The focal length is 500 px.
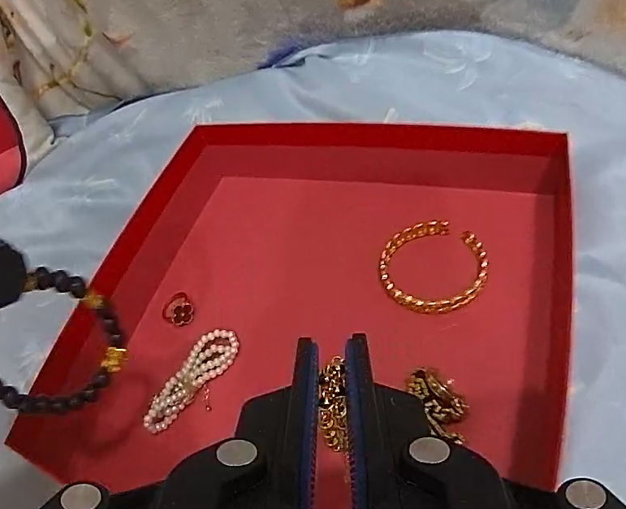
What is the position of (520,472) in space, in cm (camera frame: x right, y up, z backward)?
(9.0, -9.7, -19.3)

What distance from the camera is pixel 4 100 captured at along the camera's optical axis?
0.457 m

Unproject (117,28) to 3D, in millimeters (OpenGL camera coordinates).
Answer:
(-194, 218, -429)

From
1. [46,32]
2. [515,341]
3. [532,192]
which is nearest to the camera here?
[515,341]

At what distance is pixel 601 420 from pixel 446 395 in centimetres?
8.0

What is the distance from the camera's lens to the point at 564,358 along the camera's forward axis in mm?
179

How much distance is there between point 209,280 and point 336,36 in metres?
0.224

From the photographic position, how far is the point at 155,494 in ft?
0.234

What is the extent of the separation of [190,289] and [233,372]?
70 mm

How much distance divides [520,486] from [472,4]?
1.103 ft

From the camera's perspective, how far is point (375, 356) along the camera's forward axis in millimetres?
250

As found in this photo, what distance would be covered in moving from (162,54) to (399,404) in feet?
1.461

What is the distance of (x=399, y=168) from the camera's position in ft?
1.004

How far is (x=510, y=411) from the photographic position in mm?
212

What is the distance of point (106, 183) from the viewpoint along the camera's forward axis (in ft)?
1.323

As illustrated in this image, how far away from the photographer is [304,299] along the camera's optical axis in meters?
0.282

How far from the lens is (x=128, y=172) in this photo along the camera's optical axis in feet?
1.334

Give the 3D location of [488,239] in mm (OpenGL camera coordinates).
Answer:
(99, 8, -274)

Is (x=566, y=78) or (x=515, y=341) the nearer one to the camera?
(x=515, y=341)

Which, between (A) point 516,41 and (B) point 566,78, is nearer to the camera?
(B) point 566,78

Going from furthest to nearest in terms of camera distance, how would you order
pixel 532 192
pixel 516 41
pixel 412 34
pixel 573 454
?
1. pixel 412 34
2. pixel 516 41
3. pixel 532 192
4. pixel 573 454

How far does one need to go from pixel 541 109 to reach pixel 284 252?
0.628 feet

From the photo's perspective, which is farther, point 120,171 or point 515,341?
point 120,171
